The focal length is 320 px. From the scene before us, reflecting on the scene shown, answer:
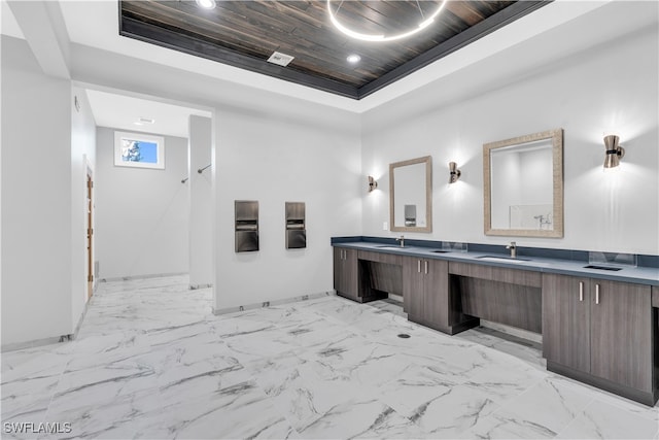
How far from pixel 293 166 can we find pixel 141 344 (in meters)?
3.04

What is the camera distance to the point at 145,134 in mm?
7105

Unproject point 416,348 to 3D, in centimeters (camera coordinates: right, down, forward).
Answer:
(86, 128, 318)

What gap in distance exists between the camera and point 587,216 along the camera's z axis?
2.96m

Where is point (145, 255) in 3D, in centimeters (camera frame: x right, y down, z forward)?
(-405, 77, 707)

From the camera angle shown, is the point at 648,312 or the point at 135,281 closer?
the point at 648,312

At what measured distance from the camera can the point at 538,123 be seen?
3314mm

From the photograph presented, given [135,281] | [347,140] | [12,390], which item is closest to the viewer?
[12,390]

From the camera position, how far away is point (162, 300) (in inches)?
205

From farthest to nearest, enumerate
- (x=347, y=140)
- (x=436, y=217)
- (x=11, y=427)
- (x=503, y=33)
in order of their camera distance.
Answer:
1. (x=347, y=140)
2. (x=436, y=217)
3. (x=503, y=33)
4. (x=11, y=427)

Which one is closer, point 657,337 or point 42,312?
point 657,337

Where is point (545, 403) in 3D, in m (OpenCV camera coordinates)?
(1.49, 1.27, 2.22)

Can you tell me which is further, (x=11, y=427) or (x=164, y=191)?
(x=164, y=191)

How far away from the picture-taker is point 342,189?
18.1ft

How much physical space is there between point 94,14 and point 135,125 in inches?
155

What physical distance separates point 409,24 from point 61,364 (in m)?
4.62

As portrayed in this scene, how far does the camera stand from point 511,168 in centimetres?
355

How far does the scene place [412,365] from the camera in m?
2.82

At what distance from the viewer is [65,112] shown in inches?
134

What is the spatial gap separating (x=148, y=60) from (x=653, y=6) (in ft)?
15.8

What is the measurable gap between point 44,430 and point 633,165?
185 inches

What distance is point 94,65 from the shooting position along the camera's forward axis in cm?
349

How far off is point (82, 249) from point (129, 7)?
10.2ft
